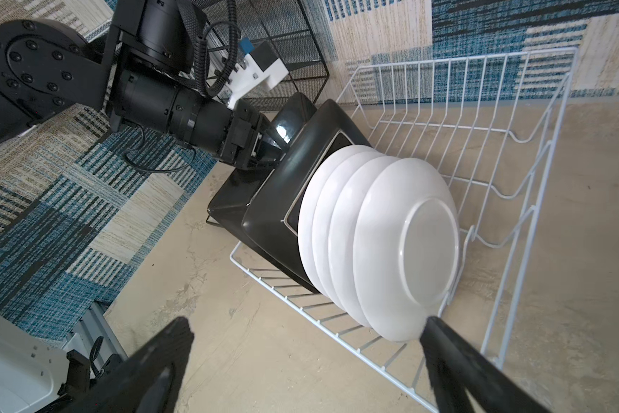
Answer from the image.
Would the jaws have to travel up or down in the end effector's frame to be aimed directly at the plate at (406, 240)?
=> Down.
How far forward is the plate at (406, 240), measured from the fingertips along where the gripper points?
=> 0.130 m.
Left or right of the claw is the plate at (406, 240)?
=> Right.
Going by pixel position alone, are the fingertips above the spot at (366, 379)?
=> Yes.
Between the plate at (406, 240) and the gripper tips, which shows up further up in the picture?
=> The plate at (406, 240).
